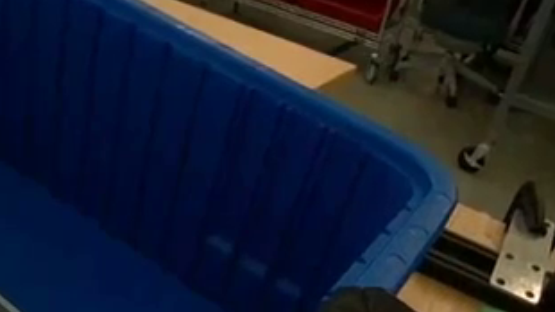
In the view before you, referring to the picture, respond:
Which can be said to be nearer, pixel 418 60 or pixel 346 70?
pixel 346 70

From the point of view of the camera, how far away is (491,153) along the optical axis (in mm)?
2786

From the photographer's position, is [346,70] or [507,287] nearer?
[507,287]

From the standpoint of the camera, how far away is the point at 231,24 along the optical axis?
1.09 metres

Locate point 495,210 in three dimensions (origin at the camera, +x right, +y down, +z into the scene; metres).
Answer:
(0.889, 0.223, 2.309)

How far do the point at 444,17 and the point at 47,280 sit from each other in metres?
3.24

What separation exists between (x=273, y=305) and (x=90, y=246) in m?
0.16

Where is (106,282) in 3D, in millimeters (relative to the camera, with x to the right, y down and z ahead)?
(-128, 95, 436)

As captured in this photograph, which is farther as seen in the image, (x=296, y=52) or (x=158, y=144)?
(x=296, y=52)

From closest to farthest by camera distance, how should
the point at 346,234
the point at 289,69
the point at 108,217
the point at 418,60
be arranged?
the point at 346,234, the point at 108,217, the point at 289,69, the point at 418,60

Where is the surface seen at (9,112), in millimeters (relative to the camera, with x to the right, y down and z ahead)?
(-227, -36, 511)

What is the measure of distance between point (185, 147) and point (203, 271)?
0.10m

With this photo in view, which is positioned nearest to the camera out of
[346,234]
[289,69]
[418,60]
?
[346,234]

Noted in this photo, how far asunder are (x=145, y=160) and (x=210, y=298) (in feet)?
0.38

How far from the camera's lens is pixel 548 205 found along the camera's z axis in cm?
242.0

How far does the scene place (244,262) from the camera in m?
0.41

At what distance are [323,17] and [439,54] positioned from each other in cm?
80.1

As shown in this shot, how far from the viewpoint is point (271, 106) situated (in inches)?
14.54

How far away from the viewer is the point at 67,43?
0.45 metres

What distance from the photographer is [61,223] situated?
0.48m

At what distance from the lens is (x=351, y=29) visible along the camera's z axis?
3.41m

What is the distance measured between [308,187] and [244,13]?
337.4 cm

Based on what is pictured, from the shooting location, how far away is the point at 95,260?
1.491ft
